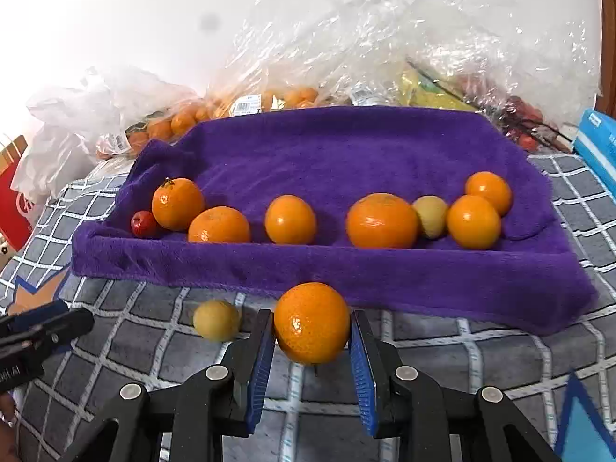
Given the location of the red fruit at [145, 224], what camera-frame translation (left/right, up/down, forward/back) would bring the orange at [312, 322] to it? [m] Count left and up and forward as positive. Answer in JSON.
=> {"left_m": 0.133, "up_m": 0.045, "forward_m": 0.101}
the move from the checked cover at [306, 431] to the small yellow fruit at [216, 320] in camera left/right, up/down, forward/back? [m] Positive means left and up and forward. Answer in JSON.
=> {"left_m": 0.047, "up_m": 0.044, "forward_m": 0.033}
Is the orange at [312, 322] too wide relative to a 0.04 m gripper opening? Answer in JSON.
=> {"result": false}
